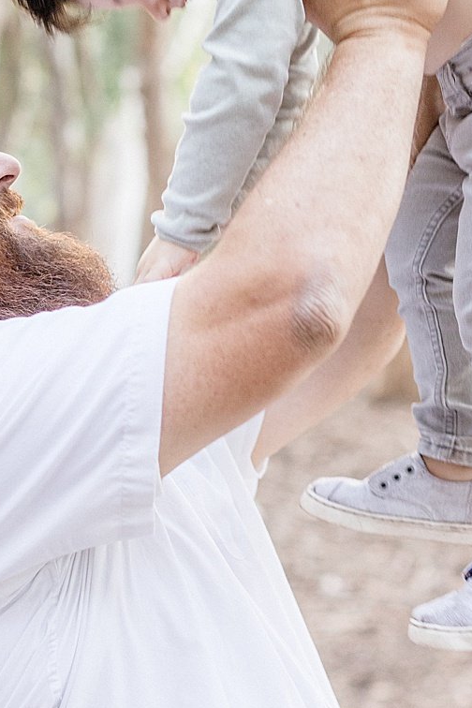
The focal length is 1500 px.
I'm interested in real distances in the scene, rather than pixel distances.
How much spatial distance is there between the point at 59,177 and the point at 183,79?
4785 millimetres

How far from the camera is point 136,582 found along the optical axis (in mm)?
1546

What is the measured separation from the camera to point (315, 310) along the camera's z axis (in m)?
1.36

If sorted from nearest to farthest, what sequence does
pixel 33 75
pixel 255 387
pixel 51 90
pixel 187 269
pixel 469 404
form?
pixel 255 387 < pixel 187 269 < pixel 469 404 < pixel 51 90 < pixel 33 75

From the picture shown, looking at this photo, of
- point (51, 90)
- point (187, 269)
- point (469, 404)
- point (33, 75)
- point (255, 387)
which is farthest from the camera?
point (33, 75)

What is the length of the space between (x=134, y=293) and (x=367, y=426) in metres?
6.97

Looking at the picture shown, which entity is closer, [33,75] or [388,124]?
[388,124]

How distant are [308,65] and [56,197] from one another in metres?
9.13

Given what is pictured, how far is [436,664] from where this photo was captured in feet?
17.7

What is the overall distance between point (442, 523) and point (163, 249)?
0.54m

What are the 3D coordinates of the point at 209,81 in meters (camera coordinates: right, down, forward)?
(-0.03, -0.31, 1.71)

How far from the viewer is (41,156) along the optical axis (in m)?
14.6

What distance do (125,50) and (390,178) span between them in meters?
9.94

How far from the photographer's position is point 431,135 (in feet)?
6.70

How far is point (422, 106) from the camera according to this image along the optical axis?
202 cm

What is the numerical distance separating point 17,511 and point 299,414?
2.03 ft

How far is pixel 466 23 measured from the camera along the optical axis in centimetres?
184

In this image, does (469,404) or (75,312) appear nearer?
(75,312)

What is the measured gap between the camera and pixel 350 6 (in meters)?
1.58

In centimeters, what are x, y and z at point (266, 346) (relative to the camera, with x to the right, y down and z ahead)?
(3, -1, 137)

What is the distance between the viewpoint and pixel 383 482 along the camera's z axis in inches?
79.8

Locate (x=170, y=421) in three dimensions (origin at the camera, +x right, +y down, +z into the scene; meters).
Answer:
(-0.06, 0.06, 1.40)
